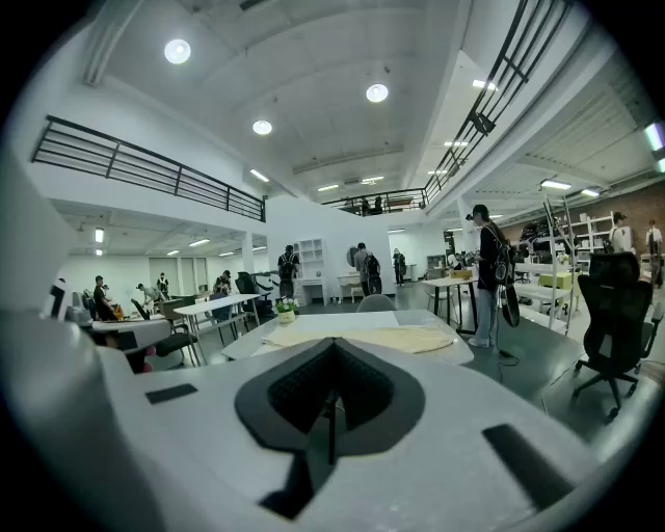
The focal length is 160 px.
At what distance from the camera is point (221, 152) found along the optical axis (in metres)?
3.760

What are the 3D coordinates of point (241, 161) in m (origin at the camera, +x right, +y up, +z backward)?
(-3.291, 3.530, -4.614)

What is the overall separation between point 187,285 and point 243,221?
4556mm

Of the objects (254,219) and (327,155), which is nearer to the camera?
(254,219)

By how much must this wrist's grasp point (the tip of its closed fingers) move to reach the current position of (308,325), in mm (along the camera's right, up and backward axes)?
(-164, -391, -897)

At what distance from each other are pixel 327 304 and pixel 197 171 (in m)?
4.893

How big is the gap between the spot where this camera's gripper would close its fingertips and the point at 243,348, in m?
0.870

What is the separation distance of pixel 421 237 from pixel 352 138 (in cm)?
498.8

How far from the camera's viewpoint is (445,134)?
4.161m

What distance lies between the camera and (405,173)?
23.079 feet

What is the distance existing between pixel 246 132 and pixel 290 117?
1.579m

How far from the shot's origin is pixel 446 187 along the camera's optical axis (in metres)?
3.371

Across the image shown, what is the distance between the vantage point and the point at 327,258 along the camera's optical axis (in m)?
4.686

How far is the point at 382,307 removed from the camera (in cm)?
132.3

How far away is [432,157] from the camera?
5722 millimetres

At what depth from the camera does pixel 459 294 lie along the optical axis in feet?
6.230

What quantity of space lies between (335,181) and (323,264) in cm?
617.3

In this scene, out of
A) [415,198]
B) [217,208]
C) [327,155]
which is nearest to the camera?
[217,208]

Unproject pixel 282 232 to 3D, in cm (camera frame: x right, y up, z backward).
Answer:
(-172.2, 93.2, -508.2)

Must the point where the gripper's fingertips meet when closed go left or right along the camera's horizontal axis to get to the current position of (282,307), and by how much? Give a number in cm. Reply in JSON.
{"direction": "left", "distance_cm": 35.7}

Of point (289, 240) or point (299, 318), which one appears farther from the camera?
point (289, 240)

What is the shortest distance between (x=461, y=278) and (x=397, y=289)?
11.531 feet

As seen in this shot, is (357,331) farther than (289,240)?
No

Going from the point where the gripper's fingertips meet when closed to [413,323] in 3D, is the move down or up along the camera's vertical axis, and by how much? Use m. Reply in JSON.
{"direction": "down", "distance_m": 0.316}

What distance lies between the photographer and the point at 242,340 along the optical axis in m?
0.808

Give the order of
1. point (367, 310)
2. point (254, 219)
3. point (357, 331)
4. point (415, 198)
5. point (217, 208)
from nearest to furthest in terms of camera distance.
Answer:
point (357, 331), point (367, 310), point (217, 208), point (254, 219), point (415, 198)

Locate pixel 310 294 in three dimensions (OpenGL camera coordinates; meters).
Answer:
(-0.718, -1.068, -4.741)
